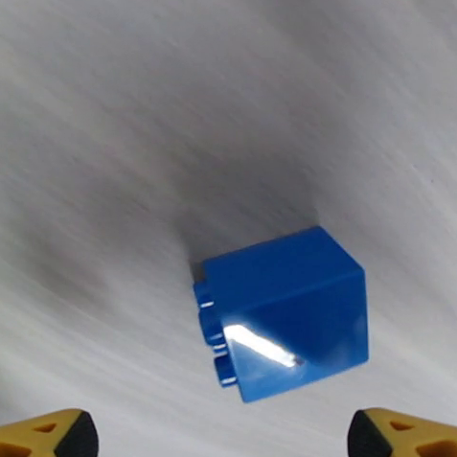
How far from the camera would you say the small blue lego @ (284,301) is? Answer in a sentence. Seen from the camera, the small blue lego @ (284,301) lies at a depth of 3.9in.
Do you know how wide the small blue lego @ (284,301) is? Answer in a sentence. The true width of the small blue lego @ (284,301) is 1.7in.
